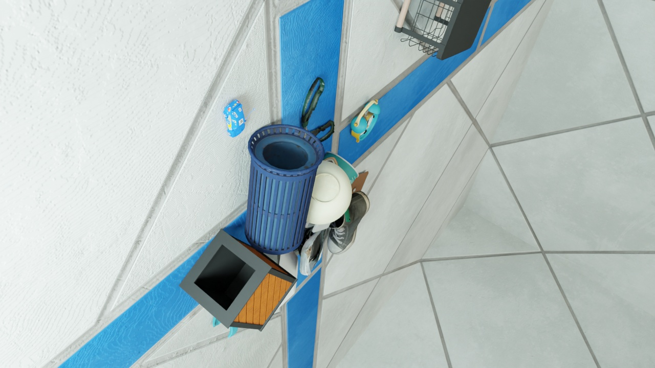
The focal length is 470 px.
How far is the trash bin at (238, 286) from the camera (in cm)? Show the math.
Edge pixels: (200, 256), (275, 311)
Actual size parallel to the image plane ≈ 19.8 cm
Apparent size = sqrt((275 - 200)^2 + (311 - 256)^2) = 93 px
Depth = focal length * actual size / apparent size = 470 * 19.8 / 93 = 100.1 cm
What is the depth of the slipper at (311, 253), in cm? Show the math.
Edge pixels: (317, 225), (304, 275)
Actual size parallel to the image plane ≈ 14.0 cm
Apparent size = sqrt((317 - 304)^2 + (275 - 225)^2) = 52 px
Depth = focal length * actual size / apparent size = 470 * 14.0 / 52 = 126.5 cm
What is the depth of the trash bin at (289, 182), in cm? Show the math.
Edge pixels: (284, 124), (280, 255)
Actual size parallel to the image plane ≈ 26.1 cm
Apparent size = sqrt((284 - 280)^2 + (255 - 124)^2) = 131 px
Depth = focal length * actual size / apparent size = 470 * 26.1 / 131 = 93.6 cm
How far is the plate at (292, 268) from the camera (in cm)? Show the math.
Edge pixels: (293, 251), (280, 307)
Actual size parallel to the image plane ≈ 14.8 cm
Apparent size = sqrt((293 - 280)^2 + (307 - 251)^2) = 57 px
Depth = focal length * actual size / apparent size = 470 * 14.8 / 57 = 122.0 cm
